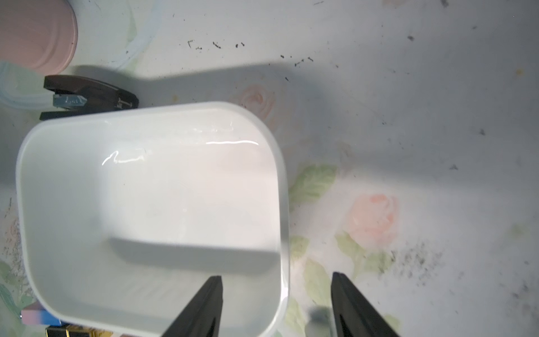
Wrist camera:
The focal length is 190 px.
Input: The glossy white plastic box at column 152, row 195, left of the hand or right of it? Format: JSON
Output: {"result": "left"}
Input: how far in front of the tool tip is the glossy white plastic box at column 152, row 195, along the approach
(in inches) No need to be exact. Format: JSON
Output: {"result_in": 5}
